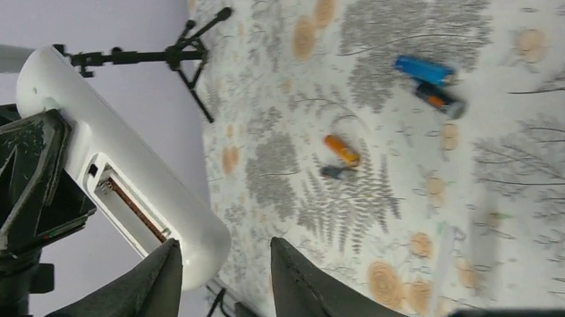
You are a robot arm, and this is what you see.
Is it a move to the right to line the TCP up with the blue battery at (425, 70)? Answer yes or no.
Yes
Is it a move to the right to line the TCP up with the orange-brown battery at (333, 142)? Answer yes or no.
Yes
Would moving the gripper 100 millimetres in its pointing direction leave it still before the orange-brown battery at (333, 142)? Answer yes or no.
Yes
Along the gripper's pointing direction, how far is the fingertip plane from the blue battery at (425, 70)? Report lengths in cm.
13 centimetres
